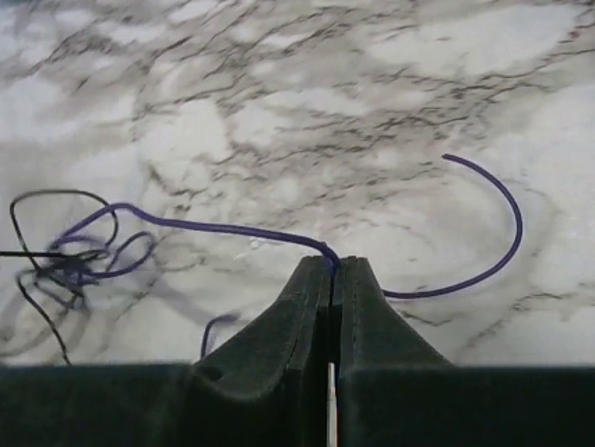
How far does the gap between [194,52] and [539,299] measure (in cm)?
17.2

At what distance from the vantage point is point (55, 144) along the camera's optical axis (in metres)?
0.264

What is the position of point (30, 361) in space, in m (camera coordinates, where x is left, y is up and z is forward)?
(0.114, -0.059, 0.251)

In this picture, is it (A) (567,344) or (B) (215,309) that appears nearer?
(A) (567,344)

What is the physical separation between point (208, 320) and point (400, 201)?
0.288 ft

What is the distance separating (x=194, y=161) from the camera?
0.764 ft

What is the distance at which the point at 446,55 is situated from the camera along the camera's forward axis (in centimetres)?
19.6

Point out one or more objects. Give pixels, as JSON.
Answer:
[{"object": "purple-blue wire", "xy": [201, 228]}]

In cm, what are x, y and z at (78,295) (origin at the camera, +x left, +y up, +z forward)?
(9.3, -3.0, 24.6)

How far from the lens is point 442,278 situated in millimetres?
186

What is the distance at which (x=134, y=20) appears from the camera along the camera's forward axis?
0.257 m

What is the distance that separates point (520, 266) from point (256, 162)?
108 millimetres

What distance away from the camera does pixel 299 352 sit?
85mm

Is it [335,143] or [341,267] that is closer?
[341,267]

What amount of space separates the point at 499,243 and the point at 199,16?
16.1 cm

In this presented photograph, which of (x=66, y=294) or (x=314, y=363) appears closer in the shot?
(x=314, y=363)

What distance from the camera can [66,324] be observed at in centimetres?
24.7

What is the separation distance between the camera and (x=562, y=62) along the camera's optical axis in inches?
7.06
